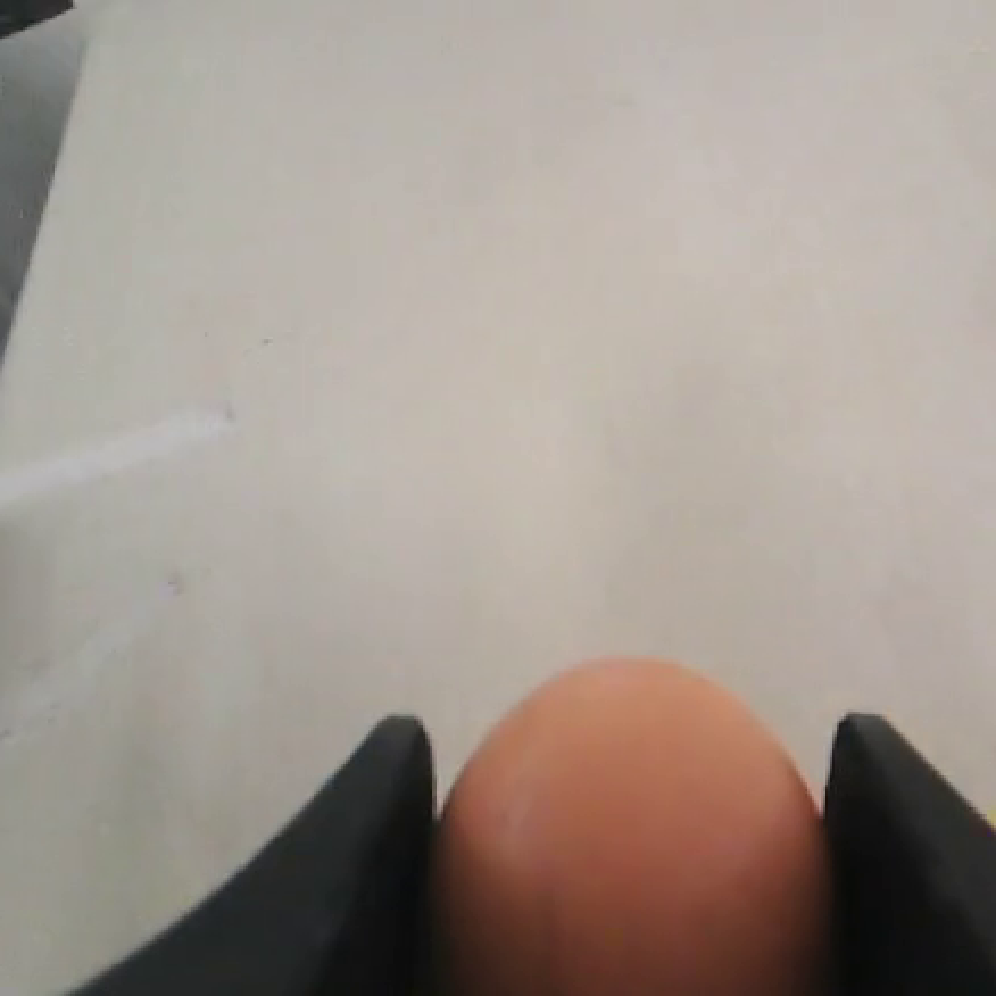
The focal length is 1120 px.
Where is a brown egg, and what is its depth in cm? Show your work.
Pixel: (633, 897)
Edge pixels: (433, 875), (828, 875)
Size in pixels = 828 - 433 = 395 px
Physical size ≈ 3.7 cm
Distance from the camera = focal length · physical size / size in pixels = 1120 · 3.7 / 395 = 10.5 cm
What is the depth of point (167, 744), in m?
0.334
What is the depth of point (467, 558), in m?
0.350
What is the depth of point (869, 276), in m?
0.383
